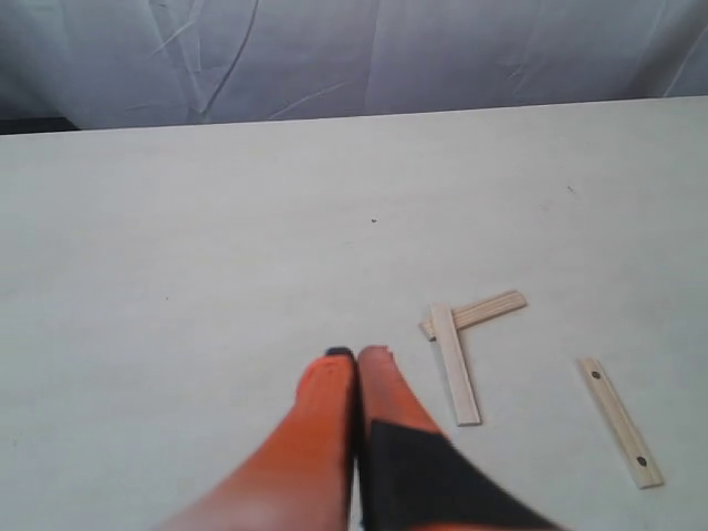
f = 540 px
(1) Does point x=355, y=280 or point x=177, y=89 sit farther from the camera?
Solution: point x=177, y=89
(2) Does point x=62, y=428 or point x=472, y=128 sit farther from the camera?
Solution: point x=472, y=128
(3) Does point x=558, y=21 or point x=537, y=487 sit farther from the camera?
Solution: point x=558, y=21
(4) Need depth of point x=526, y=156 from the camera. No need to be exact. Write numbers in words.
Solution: twenty-eight inches
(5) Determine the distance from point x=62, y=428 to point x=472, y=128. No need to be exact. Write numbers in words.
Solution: twenty-three inches
